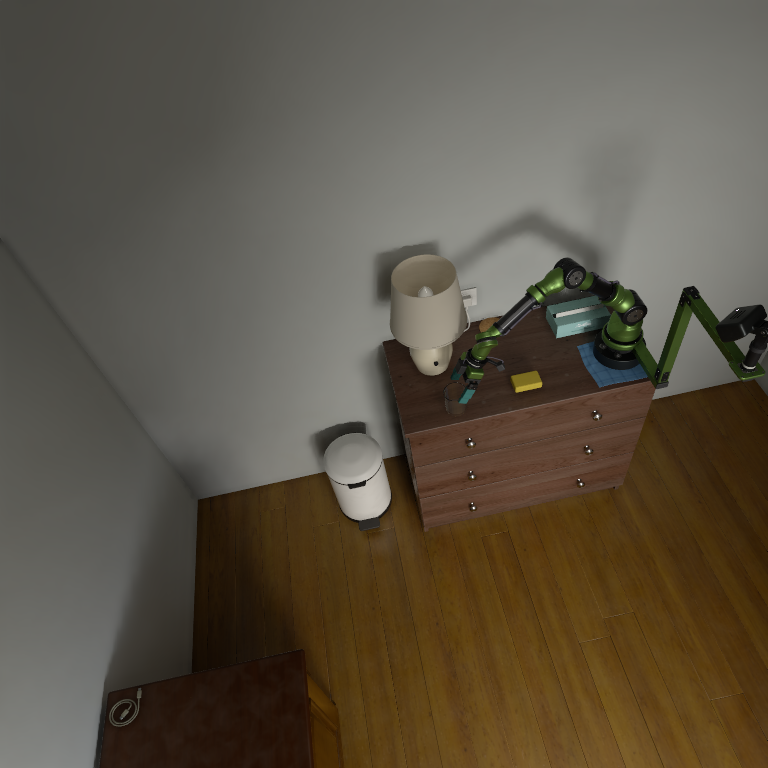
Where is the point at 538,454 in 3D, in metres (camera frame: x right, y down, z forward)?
(0.585, 0.267, 2.265)

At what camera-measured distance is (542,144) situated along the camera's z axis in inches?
70.32

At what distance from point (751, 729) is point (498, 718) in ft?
2.763

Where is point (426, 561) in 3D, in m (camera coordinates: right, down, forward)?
(0.181, 0.756, 2.545)

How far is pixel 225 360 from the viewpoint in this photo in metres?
2.228

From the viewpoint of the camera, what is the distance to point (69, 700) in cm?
156.9

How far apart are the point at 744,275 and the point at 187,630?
104.18 inches

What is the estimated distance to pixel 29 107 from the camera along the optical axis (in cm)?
147.2

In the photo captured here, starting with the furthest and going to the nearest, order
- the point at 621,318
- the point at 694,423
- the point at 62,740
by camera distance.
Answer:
1. the point at 694,423
2. the point at 621,318
3. the point at 62,740

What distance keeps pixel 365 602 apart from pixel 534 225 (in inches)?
63.57

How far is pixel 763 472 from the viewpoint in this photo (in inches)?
102.47

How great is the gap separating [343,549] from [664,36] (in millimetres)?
2163

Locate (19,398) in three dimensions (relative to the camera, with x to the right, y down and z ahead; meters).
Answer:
(-0.999, 0.040, 1.638)

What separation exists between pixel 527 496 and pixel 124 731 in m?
1.644

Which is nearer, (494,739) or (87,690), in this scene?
(87,690)

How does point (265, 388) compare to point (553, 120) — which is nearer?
point (553, 120)

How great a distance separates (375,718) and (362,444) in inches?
40.29

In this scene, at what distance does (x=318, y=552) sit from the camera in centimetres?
263.5

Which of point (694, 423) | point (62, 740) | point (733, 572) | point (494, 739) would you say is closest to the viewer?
point (62, 740)

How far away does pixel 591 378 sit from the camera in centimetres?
204.9

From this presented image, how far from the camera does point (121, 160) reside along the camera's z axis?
1.608m

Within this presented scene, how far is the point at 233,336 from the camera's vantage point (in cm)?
214.6
